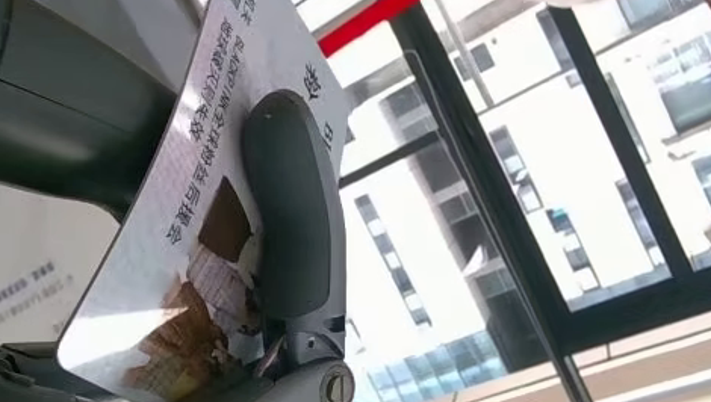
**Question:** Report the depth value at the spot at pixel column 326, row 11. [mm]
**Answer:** 3588mm.

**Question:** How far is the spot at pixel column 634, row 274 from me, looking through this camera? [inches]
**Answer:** 106.5in.

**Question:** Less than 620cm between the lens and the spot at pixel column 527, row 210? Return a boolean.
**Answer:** True

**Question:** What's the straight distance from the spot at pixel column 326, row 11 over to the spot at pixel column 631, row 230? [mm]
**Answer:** 1909mm.

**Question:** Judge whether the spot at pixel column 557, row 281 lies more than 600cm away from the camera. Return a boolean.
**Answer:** False

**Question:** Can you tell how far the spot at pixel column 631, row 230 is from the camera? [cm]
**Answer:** 271.1cm.

